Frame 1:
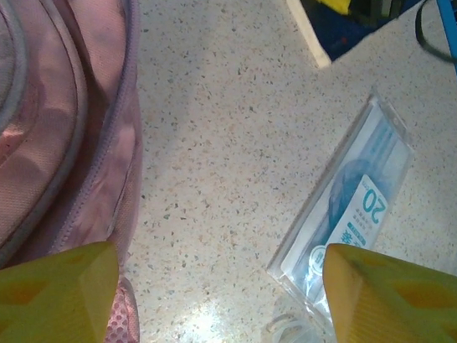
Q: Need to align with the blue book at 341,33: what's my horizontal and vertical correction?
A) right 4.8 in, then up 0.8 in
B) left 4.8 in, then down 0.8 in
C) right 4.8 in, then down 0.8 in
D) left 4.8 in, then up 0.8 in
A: A) right 4.8 in, then up 0.8 in
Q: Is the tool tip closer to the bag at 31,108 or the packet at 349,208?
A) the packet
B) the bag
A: B) the bag
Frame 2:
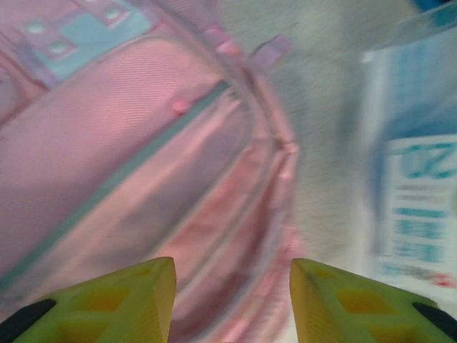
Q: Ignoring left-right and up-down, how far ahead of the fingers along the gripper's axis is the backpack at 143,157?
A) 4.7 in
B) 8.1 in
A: A) 4.7 in
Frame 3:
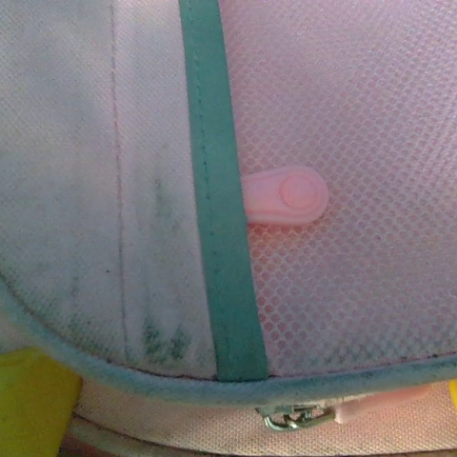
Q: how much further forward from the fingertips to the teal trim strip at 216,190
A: 0.6 in
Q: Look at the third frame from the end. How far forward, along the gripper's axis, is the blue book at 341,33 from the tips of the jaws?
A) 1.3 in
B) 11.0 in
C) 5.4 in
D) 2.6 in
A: B) 11.0 in
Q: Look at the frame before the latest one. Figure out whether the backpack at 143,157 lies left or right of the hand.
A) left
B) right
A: A) left
